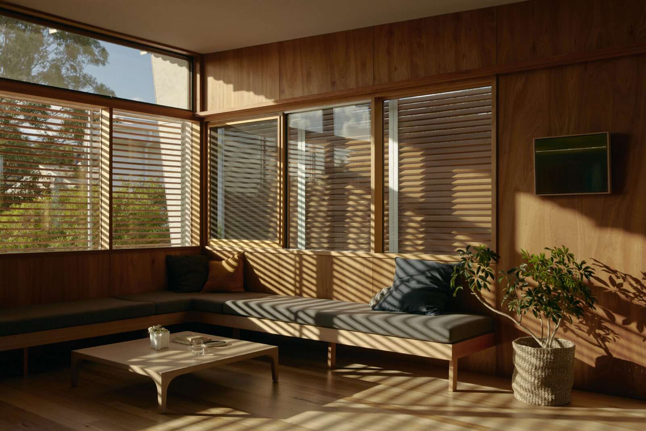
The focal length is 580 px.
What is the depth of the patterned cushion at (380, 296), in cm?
490.2
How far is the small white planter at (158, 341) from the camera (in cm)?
413.7
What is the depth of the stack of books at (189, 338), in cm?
439.8
